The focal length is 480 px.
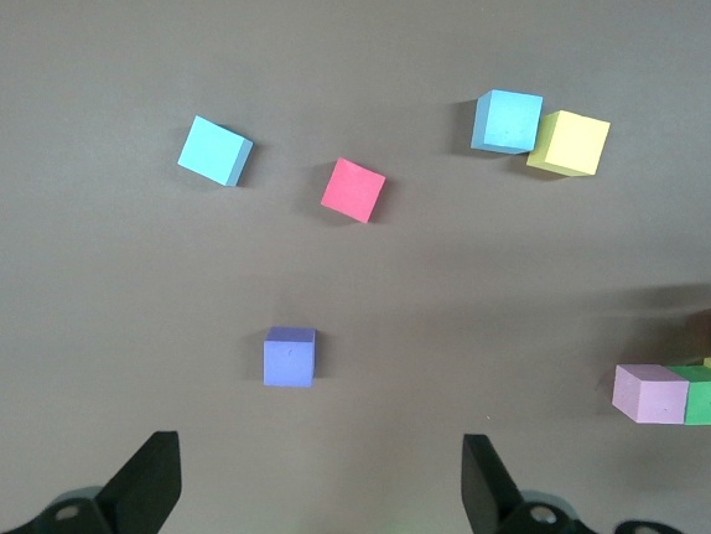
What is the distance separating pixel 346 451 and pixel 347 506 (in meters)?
0.088

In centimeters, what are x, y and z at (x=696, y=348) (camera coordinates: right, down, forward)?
(47.9, 11.5, 67.0)

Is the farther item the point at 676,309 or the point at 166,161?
the point at 676,309

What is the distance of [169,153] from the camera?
0.609 m

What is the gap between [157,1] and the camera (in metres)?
0.582

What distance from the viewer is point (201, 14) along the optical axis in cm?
58.6

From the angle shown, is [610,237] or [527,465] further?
[527,465]

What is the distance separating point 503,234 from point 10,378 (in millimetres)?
700

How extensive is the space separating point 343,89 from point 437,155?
0.144 meters

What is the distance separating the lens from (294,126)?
0.609 m

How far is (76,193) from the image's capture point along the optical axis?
613 mm

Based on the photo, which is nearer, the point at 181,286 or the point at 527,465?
the point at 181,286

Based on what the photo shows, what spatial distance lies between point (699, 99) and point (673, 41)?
0.265 ft

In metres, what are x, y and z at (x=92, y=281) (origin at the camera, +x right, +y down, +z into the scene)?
(-0.350, 0.020, 0.631)

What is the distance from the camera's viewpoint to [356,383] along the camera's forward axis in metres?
0.663

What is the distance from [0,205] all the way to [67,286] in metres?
0.131

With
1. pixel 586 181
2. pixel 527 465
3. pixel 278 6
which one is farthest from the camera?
pixel 527 465

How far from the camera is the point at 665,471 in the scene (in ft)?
2.287

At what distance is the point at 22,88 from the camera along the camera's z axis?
592mm

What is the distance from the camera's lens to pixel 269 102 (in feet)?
1.980

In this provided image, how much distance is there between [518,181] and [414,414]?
0.347m

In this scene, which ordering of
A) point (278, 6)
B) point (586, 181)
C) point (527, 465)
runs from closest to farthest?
point (278, 6), point (586, 181), point (527, 465)

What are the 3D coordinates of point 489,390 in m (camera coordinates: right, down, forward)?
(0.189, 0.174, 0.670)
